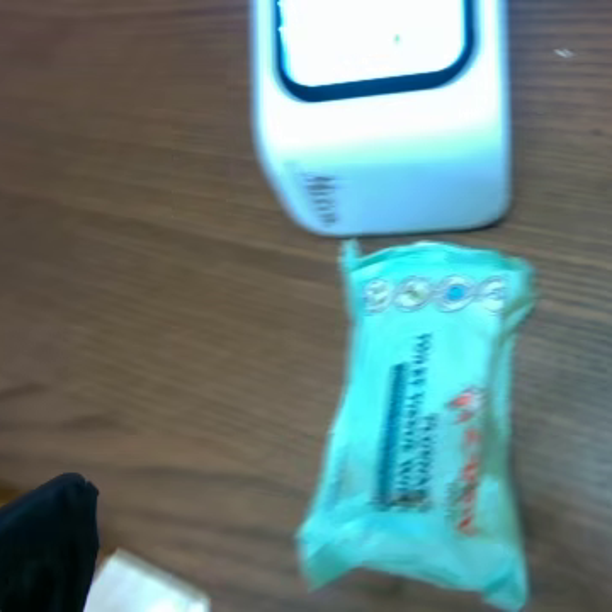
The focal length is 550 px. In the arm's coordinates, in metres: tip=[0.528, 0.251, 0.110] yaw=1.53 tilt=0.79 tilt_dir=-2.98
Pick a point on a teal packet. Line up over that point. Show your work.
Teal packet: pixel (413, 510)
Where the gripper would land: (444, 503)
Gap right in the picture ≈ -0.011 m
Gap up in the picture ≈ -0.002 m
Picture right, in the arm's axes = (cos(yaw), sin(yaw)) = (cos(1.53), sin(1.53)) = (0.041, 0.999)
Picture up, in the arm's axes = (-sin(yaw), cos(yaw)) = (-0.999, 0.041)
Move = gap right * picture right + gap up * picture up = -0.011 * (0.041, 0.999) + (-0.002) * (-0.999, 0.041) = (0.002, -0.011) m
Goal = tip + move = (0.528, 0.251) + (0.002, -0.011) = (0.530, 0.240) m
Distance to move = sqrt(0.002^2 + (-0.011)^2) = 0.011 m
Lined up before moving (within 0.02 m)? 0.011 < 0.02, so yes
